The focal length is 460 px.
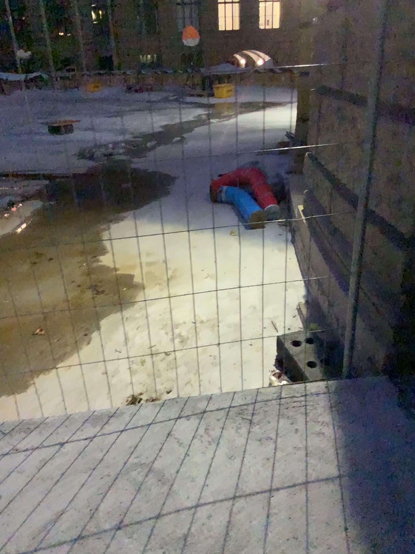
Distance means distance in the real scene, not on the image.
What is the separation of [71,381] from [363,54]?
2.31m

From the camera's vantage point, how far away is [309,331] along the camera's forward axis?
8.72ft

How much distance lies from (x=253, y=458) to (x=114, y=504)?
532 millimetres

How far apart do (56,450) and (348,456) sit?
3.80 ft

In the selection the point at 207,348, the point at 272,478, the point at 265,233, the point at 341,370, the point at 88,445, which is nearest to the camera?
the point at 272,478

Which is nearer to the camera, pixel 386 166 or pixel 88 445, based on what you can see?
pixel 88 445

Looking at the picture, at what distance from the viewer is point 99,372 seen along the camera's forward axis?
262 centimetres

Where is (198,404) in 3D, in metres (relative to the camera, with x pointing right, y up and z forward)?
(-0.03, -0.60, 2.06)

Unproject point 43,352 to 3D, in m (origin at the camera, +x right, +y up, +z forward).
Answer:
(-1.07, -0.54, 3.01)

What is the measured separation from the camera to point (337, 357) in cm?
266

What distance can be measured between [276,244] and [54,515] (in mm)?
3251

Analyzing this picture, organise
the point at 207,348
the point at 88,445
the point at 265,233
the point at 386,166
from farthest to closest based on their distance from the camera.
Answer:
the point at 265,233 → the point at 207,348 → the point at 386,166 → the point at 88,445

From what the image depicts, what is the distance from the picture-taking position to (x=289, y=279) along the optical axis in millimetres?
3805

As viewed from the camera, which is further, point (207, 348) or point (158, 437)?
point (207, 348)

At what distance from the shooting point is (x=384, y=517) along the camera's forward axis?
4.97 ft

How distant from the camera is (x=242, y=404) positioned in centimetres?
204

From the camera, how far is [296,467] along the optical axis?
67.4 inches

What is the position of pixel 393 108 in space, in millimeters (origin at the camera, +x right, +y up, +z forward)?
(840, 731, 2064)

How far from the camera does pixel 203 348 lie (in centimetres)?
276

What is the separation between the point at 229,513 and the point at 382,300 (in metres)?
1.25

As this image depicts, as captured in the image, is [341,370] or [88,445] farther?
[341,370]

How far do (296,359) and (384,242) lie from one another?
2.45 ft

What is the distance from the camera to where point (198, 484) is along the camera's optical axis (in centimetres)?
167
